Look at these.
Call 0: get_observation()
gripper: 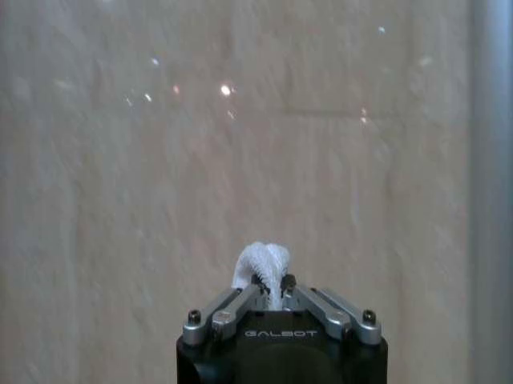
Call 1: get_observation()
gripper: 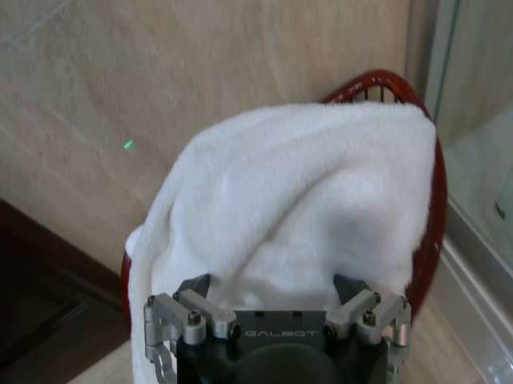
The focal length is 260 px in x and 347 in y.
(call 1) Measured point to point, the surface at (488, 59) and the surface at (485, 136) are 0.087 meters apart.
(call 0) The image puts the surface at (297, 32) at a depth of 0.274 meters.
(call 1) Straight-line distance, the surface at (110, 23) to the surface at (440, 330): 0.650 meters.
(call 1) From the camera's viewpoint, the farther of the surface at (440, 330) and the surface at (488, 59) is the surface at (440, 330).
